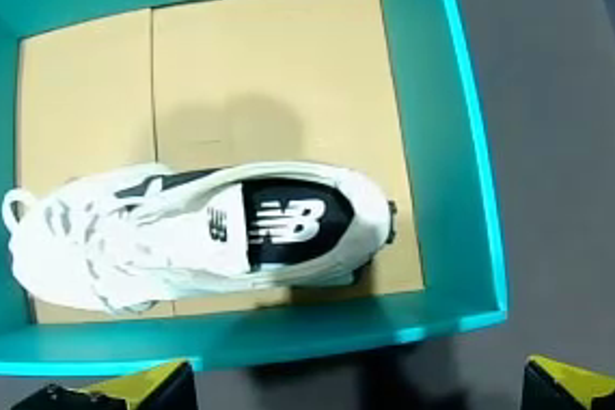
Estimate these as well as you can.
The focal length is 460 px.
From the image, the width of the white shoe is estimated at 7.8 centimetres.
